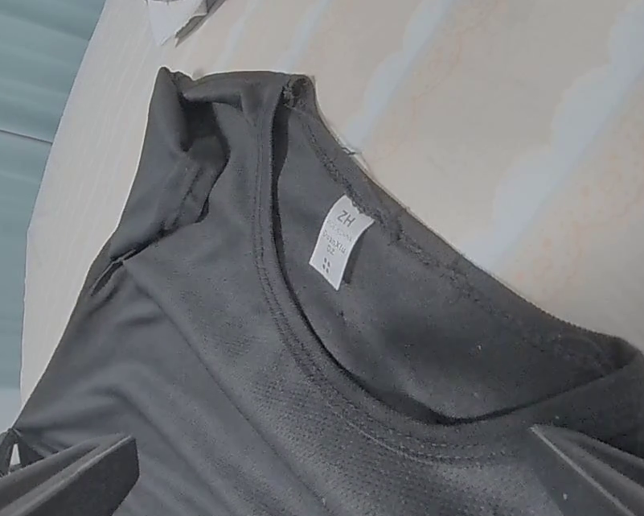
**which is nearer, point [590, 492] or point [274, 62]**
Should be point [590, 492].

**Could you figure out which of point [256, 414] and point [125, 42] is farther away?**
The more distant is point [125, 42].

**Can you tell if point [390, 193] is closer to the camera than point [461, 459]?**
no

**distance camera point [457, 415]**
4.7 inches from the camera.

